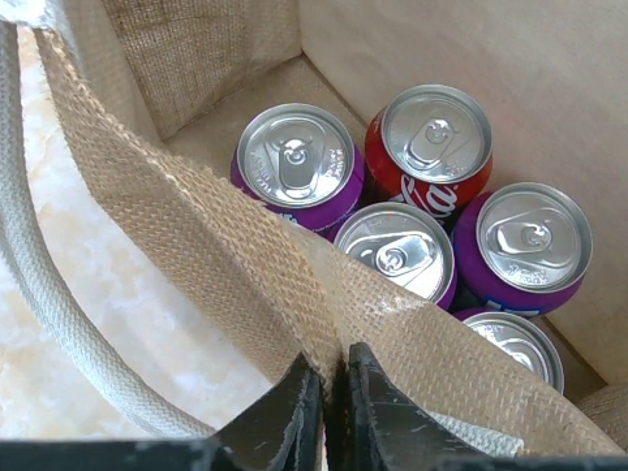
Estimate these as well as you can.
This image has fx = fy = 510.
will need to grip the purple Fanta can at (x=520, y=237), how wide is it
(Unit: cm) 6.3cm
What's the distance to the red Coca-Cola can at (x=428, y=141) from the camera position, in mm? 239mm
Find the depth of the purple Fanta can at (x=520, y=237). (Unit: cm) 23.1cm
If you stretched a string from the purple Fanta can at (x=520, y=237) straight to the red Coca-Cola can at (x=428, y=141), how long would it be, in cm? 6.2cm
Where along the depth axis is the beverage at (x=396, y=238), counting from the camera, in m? 0.226m
